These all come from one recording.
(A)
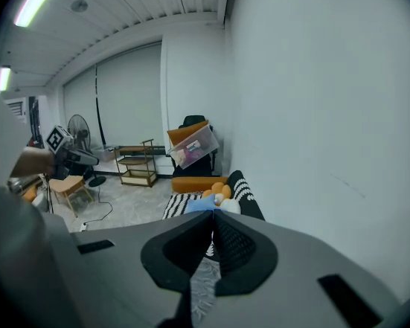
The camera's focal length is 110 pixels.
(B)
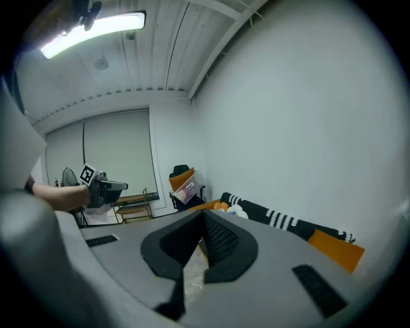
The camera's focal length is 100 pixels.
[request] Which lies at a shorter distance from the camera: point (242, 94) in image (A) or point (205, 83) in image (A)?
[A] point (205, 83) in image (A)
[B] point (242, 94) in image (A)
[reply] [B] point (242, 94) in image (A)
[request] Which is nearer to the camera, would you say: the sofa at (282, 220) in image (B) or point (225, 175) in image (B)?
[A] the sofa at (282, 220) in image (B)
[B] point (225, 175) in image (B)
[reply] [A] the sofa at (282, 220) in image (B)
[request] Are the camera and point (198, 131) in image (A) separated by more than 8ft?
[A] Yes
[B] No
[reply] [B] No
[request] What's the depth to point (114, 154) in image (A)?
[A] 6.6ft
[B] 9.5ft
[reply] [A] 6.6ft
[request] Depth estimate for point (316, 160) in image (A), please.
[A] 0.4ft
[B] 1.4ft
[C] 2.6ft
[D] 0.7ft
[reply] [D] 0.7ft
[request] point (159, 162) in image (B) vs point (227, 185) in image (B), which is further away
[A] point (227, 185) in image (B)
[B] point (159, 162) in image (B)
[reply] [B] point (159, 162) in image (B)
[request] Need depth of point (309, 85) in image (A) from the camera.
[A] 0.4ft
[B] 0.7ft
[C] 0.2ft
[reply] [B] 0.7ft
